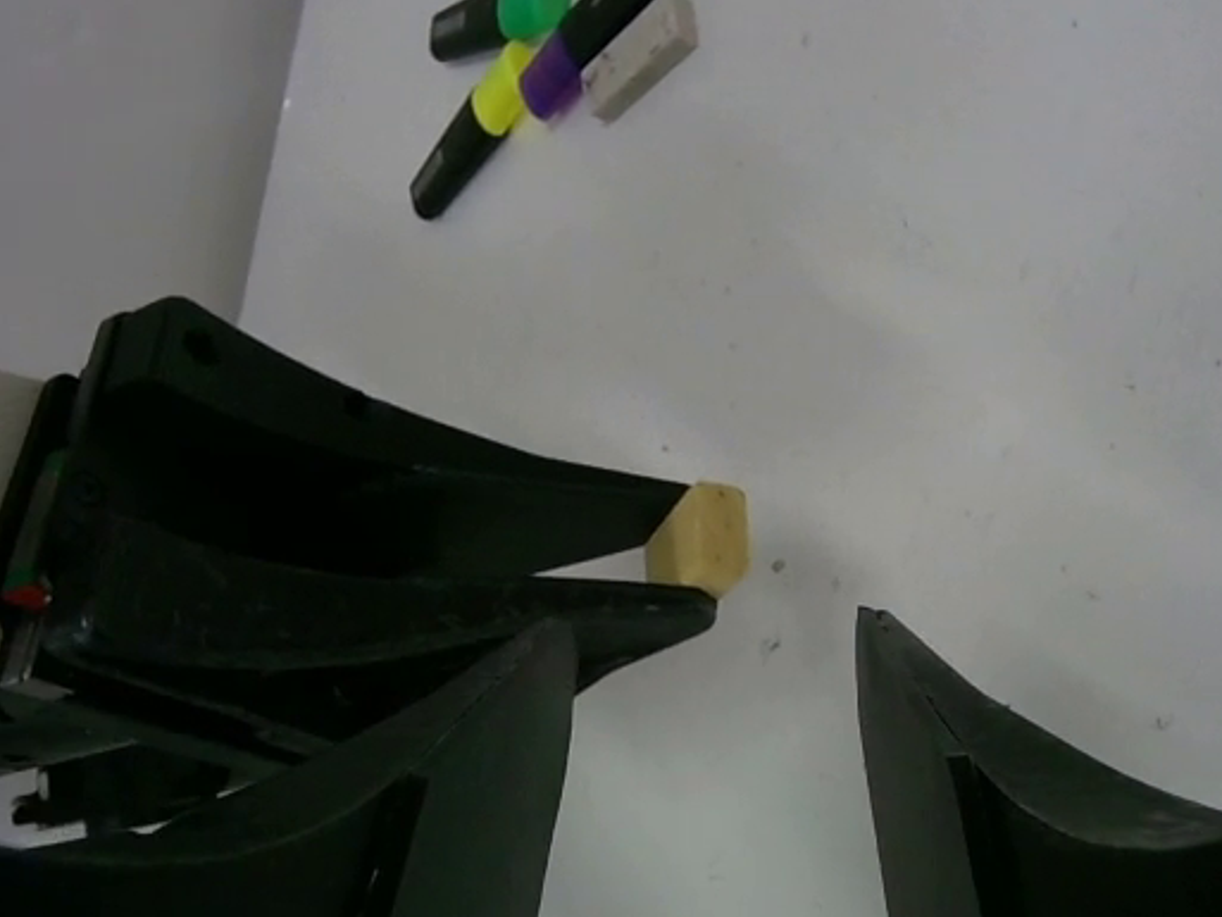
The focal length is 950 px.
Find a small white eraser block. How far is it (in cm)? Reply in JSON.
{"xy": [661, 39], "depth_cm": 34.1}
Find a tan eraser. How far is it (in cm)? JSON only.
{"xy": [699, 551], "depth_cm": 20.8}
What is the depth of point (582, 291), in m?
0.390
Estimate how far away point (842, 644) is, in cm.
29.8
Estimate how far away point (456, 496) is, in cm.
20.9
